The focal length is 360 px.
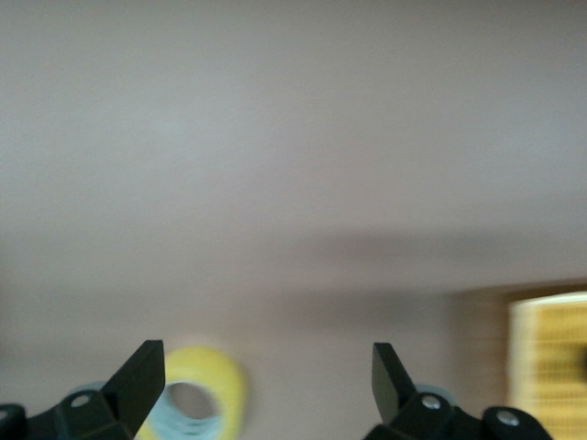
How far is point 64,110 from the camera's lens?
0.39 meters

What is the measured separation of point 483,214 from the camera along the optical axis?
0.39 meters

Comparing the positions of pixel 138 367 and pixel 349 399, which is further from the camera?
pixel 349 399

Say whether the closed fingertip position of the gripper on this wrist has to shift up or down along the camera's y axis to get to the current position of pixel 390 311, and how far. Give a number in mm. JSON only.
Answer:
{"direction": "down", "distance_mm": 41}

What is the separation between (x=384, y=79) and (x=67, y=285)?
1.398ft

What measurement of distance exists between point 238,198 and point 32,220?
0.787ft

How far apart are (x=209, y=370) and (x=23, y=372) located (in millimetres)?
227

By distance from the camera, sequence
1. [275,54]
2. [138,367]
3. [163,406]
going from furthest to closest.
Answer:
[163,406] → [275,54] → [138,367]

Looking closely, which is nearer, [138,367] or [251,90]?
[138,367]

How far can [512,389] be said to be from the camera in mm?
394

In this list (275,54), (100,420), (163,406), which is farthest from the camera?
(163,406)

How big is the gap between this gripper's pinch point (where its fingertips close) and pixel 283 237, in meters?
0.24

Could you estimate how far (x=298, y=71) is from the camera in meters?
0.38

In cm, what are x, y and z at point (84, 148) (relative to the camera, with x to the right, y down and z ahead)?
(-23.6, -8.1, 39.3)

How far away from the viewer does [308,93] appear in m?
0.38

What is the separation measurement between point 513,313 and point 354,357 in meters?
0.18

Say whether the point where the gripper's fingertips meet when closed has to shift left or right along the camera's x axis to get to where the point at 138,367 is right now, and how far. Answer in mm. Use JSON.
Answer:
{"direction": "left", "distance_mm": 45}

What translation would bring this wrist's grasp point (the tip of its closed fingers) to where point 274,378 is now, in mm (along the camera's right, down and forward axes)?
(-14, 122, 247)

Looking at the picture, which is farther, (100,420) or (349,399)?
(349,399)

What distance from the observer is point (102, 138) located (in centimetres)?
39.2

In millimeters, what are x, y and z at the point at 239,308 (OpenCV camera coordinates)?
(-64, 99, 404)

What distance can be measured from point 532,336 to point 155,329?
0.43 m

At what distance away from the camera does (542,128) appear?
1.235ft

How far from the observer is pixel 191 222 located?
0.40 meters

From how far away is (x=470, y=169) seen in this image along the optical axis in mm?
383

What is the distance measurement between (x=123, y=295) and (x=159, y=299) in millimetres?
42

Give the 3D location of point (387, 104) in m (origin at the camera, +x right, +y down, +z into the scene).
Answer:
(0.098, -0.125, 0.379)
